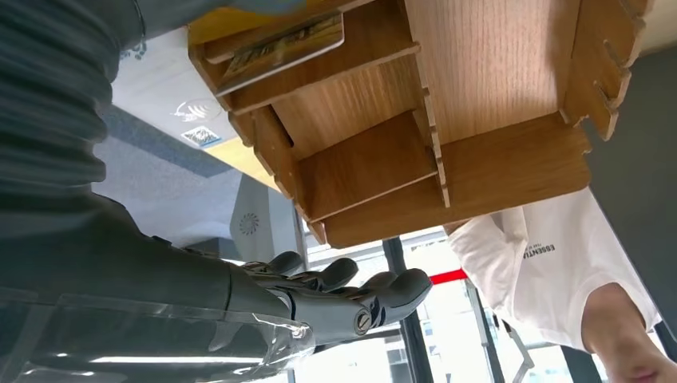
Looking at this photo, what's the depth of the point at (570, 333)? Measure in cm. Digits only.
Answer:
78.1
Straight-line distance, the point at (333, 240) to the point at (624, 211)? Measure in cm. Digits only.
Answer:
23.8
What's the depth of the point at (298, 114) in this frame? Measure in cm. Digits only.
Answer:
24.2
